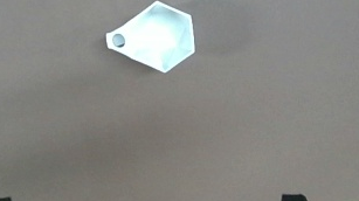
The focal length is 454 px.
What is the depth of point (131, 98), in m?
0.658
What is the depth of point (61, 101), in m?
0.661
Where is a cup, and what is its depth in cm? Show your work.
Pixel: (159, 37)
Opposite edges: (129, 58), (191, 16)
Span in the image = √((191 − 129)² + (58 − 16)²) = 75 px
Actual span ≈ 9.5 cm
Depth = focal length × actual span ÷ span in the image = 454 × 9.5 ÷ 75 = 57.5 cm
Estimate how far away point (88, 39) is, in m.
0.650
